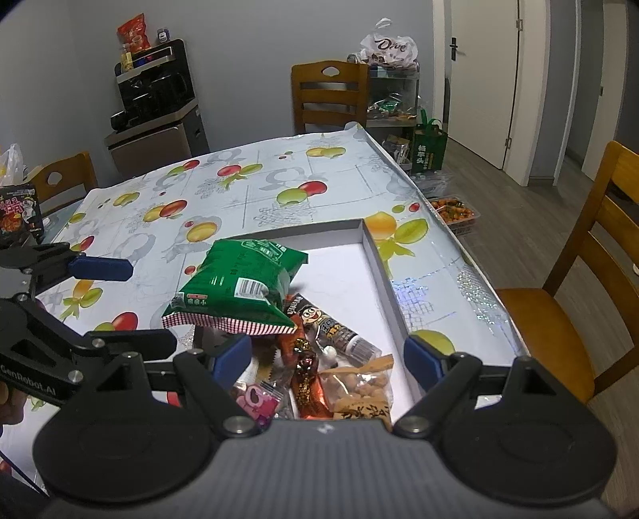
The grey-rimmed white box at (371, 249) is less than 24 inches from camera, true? Yes
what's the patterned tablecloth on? the dining table
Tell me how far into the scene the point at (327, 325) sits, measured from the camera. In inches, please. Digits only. 11.1
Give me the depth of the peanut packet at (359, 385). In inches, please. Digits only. 8.9
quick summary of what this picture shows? A gripper's-eye view of a dining table with a fruit-print tablecloth, where a shallow box holds a green bag and other small packaged items, with wooden chairs around it.
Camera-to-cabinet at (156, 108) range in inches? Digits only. 43.1
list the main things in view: Black and blue gripper parts, a table with a fruit-print cloth, a shallow box of packaged items, wooden chairs, a shelf with bags, and a white door.
